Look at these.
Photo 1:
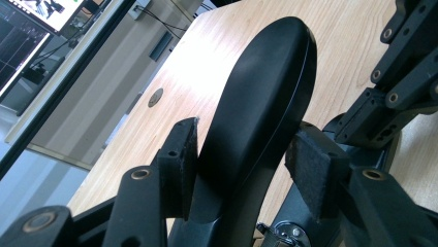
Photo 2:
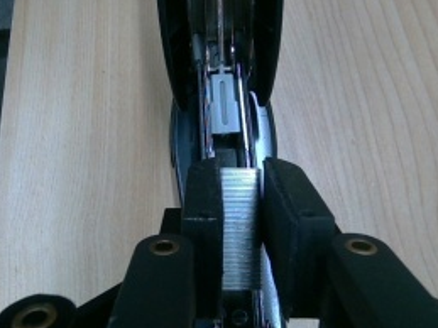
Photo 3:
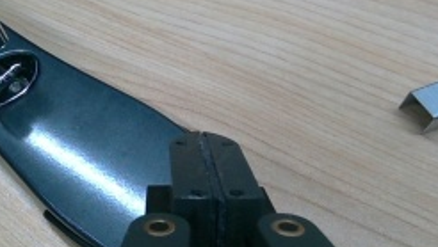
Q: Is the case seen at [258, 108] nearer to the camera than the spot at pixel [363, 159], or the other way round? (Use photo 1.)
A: case seen at [258, 108]
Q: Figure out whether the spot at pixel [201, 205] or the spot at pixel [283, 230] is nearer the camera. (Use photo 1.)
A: spot at pixel [201, 205]
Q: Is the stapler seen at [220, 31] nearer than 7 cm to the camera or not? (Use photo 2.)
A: No.
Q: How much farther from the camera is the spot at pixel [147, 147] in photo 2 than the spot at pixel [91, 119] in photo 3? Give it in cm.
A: 6.6
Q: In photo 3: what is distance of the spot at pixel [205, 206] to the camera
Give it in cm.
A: 7.3
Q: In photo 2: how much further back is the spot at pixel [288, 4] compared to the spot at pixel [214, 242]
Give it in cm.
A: 15.3
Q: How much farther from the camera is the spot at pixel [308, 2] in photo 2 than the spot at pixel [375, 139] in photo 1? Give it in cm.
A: 9.6
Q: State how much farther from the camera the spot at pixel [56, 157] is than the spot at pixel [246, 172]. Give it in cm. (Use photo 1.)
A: 117.6
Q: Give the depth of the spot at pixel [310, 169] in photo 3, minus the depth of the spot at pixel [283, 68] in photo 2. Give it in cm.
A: -7.7
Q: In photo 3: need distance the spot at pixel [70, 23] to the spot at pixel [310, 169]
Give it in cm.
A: 12.4
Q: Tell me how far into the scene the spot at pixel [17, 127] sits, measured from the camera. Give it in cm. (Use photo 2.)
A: 20.0
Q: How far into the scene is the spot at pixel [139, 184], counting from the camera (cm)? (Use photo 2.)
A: 18.8
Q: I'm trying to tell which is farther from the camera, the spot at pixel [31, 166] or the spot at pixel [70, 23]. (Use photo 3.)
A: spot at pixel [70, 23]
